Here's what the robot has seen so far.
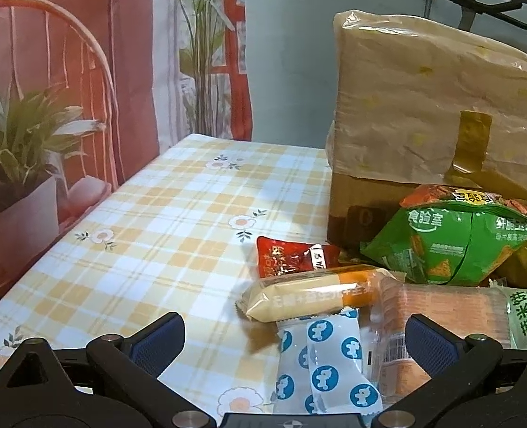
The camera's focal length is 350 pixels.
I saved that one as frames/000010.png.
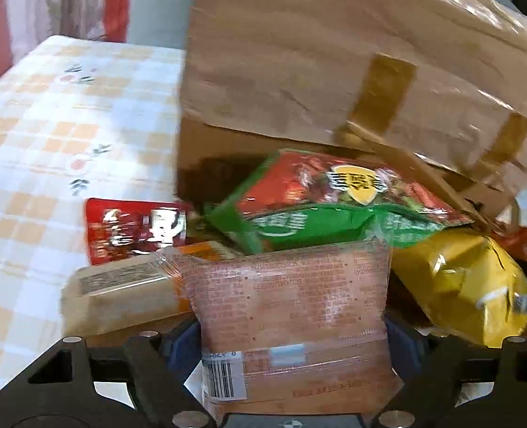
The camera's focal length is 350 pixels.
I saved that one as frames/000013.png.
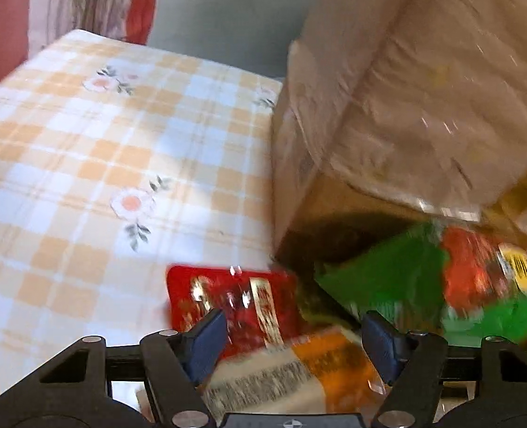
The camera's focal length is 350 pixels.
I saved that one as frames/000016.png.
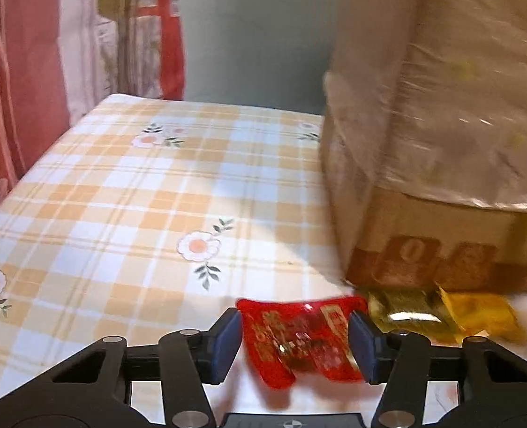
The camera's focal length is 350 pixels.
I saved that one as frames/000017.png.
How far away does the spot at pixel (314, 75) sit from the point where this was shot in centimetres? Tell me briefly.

Estimated at 145.8cm.

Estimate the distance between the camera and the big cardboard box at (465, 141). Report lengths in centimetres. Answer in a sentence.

The camera is 14.5cm from the big cardboard box at (465, 141).

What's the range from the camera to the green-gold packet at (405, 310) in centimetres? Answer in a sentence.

It's about 20.2cm away.

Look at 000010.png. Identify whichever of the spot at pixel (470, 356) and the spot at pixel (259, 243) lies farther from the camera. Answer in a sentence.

The spot at pixel (259, 243) is further away.

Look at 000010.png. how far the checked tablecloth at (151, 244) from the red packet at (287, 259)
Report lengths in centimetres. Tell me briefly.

Around 15.0cm, point to point.

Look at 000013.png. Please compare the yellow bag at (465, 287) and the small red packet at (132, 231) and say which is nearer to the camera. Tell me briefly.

The yellow bag.

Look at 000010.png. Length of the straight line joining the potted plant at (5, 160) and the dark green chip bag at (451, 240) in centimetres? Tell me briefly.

Around 45.7cm, point to point.

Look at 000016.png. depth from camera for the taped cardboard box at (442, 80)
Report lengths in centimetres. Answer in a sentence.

The taped cardboard box at (442, 80) sits about 12.5cm away.

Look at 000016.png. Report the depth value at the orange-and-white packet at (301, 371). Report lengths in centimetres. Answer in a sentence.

I'd estimate 14.5cm.

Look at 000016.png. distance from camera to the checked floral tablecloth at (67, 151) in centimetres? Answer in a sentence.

I'd say 24.2cm.

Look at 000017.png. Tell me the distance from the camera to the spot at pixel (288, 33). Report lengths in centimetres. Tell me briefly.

Roughly 124.2cm.

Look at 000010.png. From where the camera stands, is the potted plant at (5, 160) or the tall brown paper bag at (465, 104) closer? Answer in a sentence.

That's the tall brown paper bag.

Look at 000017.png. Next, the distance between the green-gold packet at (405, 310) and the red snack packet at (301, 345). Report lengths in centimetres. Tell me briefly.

Around 7.4cm.

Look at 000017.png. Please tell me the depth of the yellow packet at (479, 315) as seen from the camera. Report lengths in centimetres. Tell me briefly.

Close to 19.5cm.

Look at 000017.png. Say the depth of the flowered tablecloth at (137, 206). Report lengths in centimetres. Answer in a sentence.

Its depth is about 27.4cm.

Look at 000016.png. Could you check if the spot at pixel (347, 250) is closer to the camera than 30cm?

Yes

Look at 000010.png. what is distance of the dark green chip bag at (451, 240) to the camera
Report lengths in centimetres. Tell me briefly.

Around 21.3cm.

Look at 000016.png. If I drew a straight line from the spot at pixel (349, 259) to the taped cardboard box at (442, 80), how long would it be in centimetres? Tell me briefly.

About 12.3cm, straight-line.

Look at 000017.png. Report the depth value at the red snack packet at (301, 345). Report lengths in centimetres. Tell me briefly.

Around 17.7cm.

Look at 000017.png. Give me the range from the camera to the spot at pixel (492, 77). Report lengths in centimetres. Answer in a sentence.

I'd estimate 12.3cm.

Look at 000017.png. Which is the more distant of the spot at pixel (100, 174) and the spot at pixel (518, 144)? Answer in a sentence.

The spot at pixel (100, 174) is further away.

